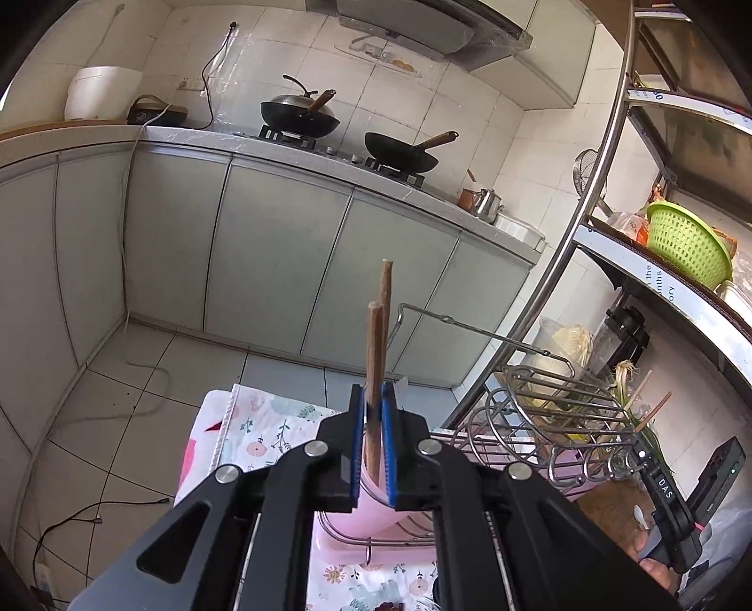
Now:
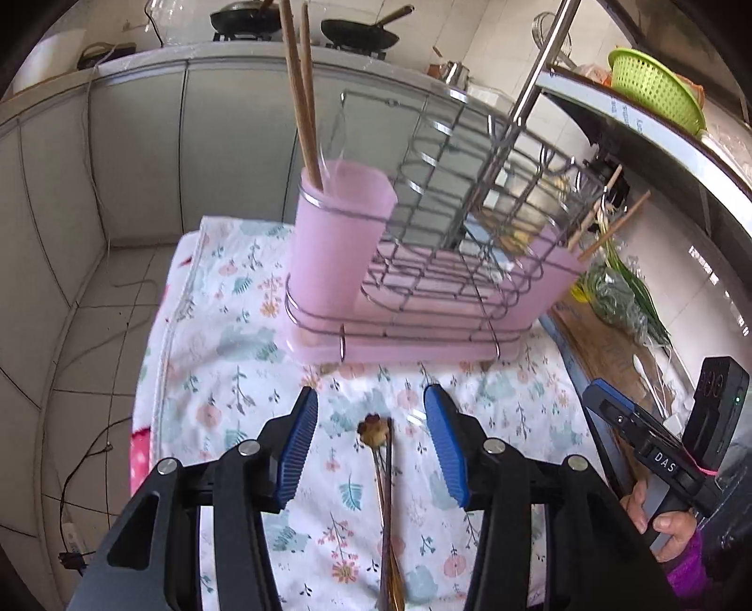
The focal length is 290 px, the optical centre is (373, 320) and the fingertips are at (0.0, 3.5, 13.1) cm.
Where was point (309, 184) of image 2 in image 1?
[368, 476]
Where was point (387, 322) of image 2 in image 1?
[409, 540]
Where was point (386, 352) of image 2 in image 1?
[405, 556]
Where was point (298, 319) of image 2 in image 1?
[331, 533]
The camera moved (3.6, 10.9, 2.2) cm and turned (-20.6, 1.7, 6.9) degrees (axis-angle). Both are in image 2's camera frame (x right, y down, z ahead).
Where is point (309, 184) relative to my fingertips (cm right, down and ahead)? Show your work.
Match in image 1: (368, 476)
Lens distortion: too large to triangulate
Depth by eye ≈ 14.9 cm
Right of the camera ≈ -3.7 cm
Down from the camera ≈ -7.7 cm
Offset = (right, down, depth) − fingertips = (-3.7, -7.7, 14.9) − (0.0, 3.5, 13.1) = (-3.7, -11.2, 1.8) cm
Is that point where the fingertips would close? no
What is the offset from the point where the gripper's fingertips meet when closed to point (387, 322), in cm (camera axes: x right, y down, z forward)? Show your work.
Match in image 1: (409, 540)
Lens distortion: too large to triangulate
Depth by eye ≈ 26.6 cm
Right of the camera = (x − centre x) × depth ÷ focal length = (387 − 373) × 26.6 ÷ 290 = 1.3 cm
Down from the camera = (y − centre y) × depth ÷ focal length = (322 − 320) × 26.6 ÷ 290 = 0.2 cm
Offset = (right, down, depth) − fingertips = (1.3, 0.2, 26.6) − (0.0, 3.5, 13.1) = (1.3, -3.3, 13.5) cm
Is that point where the fingertips would close? no
